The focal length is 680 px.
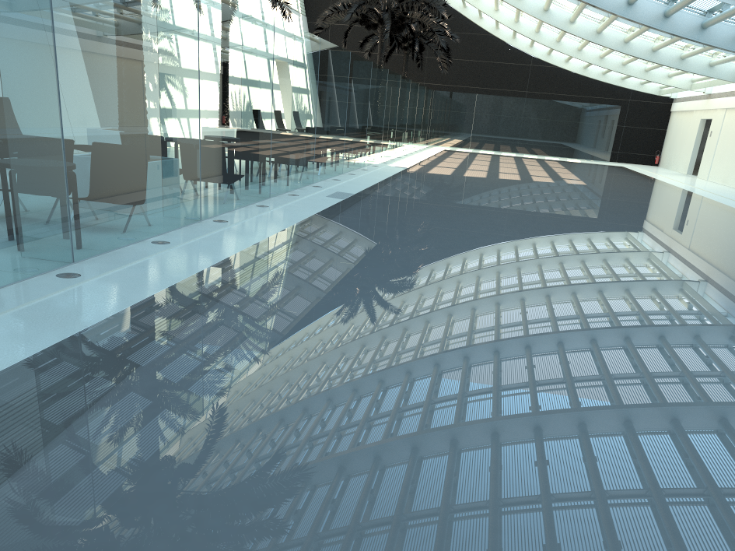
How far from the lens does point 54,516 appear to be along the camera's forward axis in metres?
2.47

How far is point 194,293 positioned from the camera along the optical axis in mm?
5715

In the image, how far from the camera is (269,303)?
5606mm

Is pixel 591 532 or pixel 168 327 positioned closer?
pixel 591 532

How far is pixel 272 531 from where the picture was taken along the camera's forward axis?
2487 mm

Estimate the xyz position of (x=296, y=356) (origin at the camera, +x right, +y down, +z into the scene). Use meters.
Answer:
(-0.47, 0.53, 4.44)

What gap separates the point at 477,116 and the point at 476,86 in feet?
6.37

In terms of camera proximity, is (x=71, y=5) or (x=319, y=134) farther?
(x=319, y=134)

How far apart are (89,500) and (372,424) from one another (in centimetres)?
147

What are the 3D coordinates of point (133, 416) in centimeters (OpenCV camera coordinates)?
(-119, 71, 336)

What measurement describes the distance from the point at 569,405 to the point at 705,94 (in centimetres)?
3073

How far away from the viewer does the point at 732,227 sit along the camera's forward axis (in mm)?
13591

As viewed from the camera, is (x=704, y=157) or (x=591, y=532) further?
(x=704, y=157)

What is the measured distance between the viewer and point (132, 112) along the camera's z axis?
7056 millimetres

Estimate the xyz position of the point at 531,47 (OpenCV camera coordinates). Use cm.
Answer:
(813, -1110, 3636)

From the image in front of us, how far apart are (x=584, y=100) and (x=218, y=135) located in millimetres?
31279

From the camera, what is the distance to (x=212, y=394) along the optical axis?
3722mm

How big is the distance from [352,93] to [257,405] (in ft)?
47.5

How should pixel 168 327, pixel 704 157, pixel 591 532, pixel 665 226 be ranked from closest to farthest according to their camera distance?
pixel 591 532
pixel 168 327
pixel 665 226
pixel 704 157

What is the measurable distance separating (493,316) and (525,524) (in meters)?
3.23

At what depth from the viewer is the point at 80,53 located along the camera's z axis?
615 centimetres

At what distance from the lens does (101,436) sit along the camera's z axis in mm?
3122

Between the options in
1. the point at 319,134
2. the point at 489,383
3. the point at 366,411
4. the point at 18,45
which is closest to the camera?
the point at 366,411
